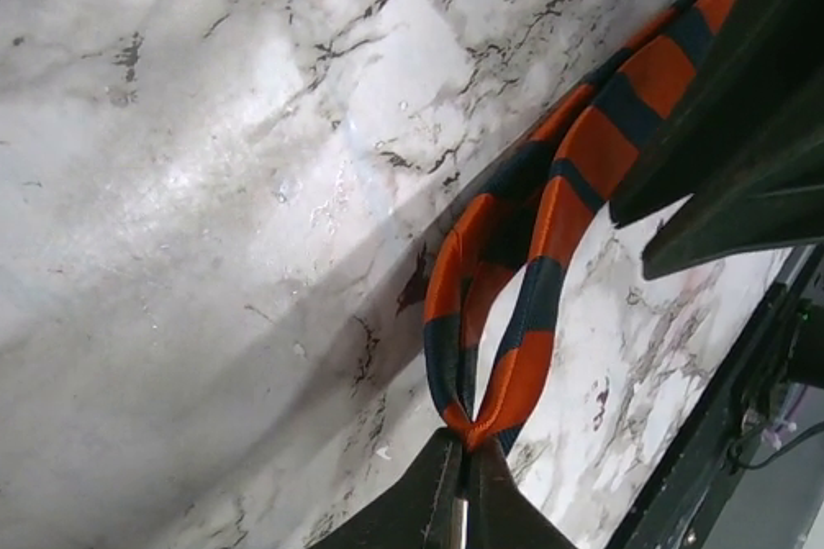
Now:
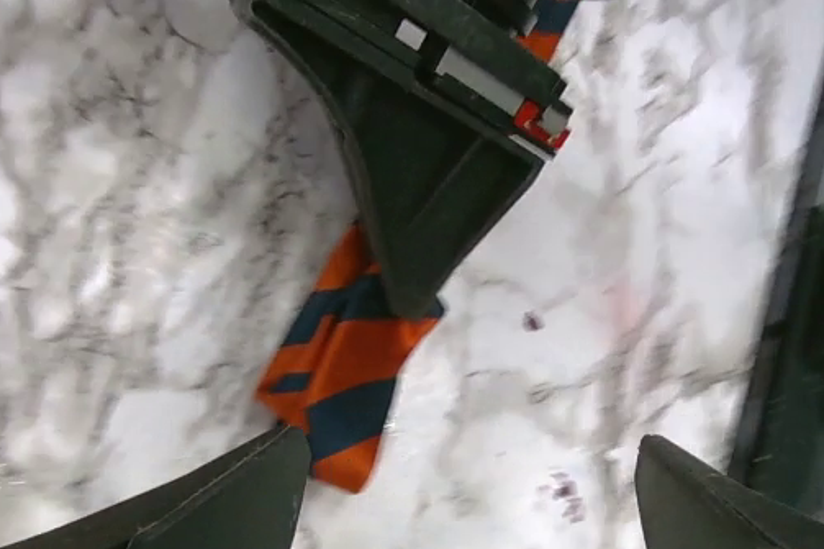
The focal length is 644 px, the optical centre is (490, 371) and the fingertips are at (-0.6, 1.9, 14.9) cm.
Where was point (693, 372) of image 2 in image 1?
[694, 356]
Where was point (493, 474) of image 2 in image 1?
[583, 343]
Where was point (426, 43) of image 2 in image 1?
out of view
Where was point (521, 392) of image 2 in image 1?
[627, 285]
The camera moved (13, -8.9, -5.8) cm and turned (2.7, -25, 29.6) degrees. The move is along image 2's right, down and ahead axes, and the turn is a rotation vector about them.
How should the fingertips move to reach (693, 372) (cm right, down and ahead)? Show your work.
Same point in image 1: (694, 356)
Lens distortion: small
Without the rotation = (694, 356) rotated by (-2.7, 25, -29.6) degrees = (1023, 175)
Disparity in x = 1023 - 693 = 330 px
Pixels from centre = 1023 - 490 = 533 px
Depth = (focal length · move right - pixels from centre · move ahead) / disparity = (644 · 13 - 533 · (-5.8)) / 330 = (8372 - (-3091.4)) / 330 = 11463.4 / 330 = 34.7 cm
Right of the camera = (x - centre x) · depth / focal length = (693 - 490) · 34.7 / 644 = 10.9 cm
Down from the camera = (y - centre y) · depth / focal length = (372 - 371) · 34.7 / 644 = 0.1 cm
Offset = (right, down, depth) - fingertips = (10.9, 0.1, 34.7) - (-0.6, 1.9, 14.9) = (11.5, -1.8, 19.8) cm
Between the fingers? no
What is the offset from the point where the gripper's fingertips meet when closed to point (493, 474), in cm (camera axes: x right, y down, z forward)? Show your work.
Same point in image 1: (583, 343)
Lens distortion: small
Without the rotation = (583, 343) rotated by (-2.7, 25, -29.6) degrees = (871, 241)
Disparity in x = 871 - 493 = 378 px
Pixels from centre = 871 - 490 = 381 px
Depth = (focal length · move right - pixels from centre · move ahead) / disparity = (644 · 13 - 381 · (-5.8)) / 378 = (8372 - (-2209.8)) / 378 = 10581.8 / 378 = 28.0 cm
Right of the camera = (x - centre x) · depth / focal length = (493 - 490) · 28.0 / 644 = 0.1 cm
Down from the camera = (y - centre y) · depth / focal length = (474 - 371) · 28.0 / 644 = 4.5 cm
Offset = (right, down, depth) - fingertips = (0.1, 4.5, 28.0) - (-0.6, 1.9, 14.9) = (0.7, 2.6, 13.1) cm
Between the fingers? no
